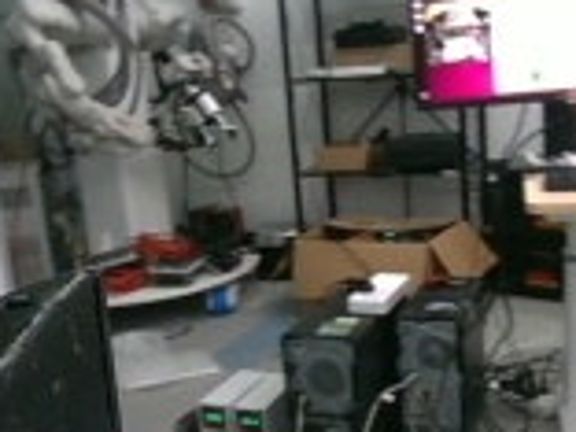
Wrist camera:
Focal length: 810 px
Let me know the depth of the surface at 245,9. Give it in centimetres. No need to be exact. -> I'd say 372 cm.
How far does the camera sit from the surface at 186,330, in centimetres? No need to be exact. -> Around 295 cm.
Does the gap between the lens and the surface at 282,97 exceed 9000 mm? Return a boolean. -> false
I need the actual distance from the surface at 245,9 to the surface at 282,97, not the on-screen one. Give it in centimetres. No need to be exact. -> My estimate is 43 cm.
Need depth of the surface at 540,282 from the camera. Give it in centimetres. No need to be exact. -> The surface at 540,282 sits about 292 cm away.
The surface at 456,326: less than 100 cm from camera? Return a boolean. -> false
